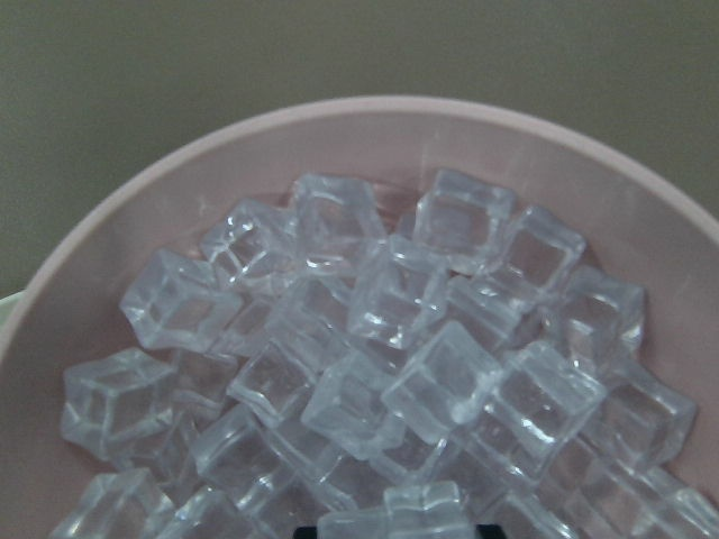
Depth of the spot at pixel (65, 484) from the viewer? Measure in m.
0.149 m.
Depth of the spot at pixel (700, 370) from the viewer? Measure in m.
0.140 m.
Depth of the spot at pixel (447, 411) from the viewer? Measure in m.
0.143 m.
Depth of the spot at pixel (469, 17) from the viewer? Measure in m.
0.217 m.
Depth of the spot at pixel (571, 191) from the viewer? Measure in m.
0.131 m.
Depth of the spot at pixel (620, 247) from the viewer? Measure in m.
0.138 m.
